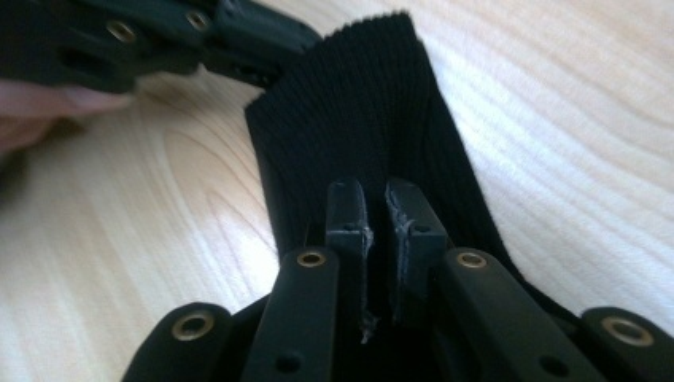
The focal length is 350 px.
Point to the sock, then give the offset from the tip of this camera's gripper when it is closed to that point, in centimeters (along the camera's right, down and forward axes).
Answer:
[358,120], offset (-0.2, -3.0, -0.7)

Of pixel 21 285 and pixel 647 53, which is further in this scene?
pixel 21 285

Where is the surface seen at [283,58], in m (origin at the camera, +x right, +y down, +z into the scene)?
(-0.016, -0.041, 0.106)

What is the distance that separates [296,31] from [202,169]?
6.9 cm

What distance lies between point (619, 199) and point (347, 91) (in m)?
0.089

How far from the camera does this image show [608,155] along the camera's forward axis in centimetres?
10.7

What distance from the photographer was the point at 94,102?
0.109m

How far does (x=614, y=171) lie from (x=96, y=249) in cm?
19.4

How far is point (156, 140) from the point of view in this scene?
153 mm

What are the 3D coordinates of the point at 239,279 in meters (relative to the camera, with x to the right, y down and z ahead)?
(-0.035, 0.032, 0.125)

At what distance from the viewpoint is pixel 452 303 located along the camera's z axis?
0.207 feet

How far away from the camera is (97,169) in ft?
0.516

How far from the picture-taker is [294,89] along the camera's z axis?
11.3 centimetres

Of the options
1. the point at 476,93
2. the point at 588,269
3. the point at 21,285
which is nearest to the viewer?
the point at 588,269

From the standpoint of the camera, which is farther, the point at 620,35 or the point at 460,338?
the point at 620,35

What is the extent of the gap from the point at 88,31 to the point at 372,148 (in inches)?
3.15

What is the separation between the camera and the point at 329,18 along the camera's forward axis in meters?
0.149

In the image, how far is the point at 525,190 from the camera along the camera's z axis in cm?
11.0
